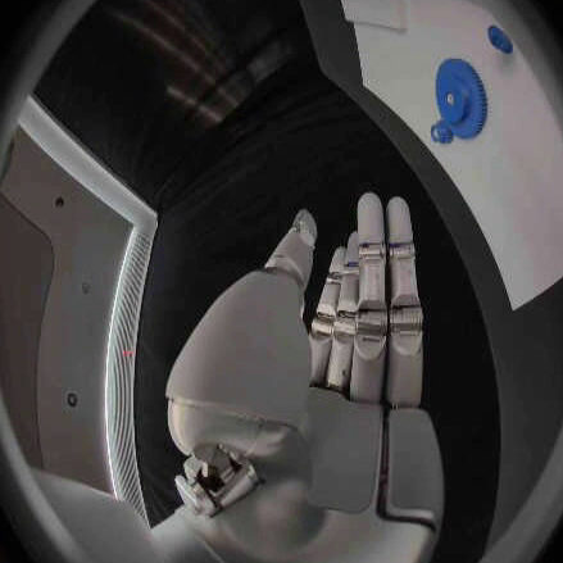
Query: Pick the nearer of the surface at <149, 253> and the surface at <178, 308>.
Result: The surface at <178, 308>.
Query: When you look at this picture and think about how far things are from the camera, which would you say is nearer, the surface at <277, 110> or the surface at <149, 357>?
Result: The surface at <277, 110>.
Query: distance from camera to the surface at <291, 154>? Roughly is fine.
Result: About 84cm.
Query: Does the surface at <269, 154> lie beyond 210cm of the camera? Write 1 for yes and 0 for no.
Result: 0
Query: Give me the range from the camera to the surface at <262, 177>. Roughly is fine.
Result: About 91cm.
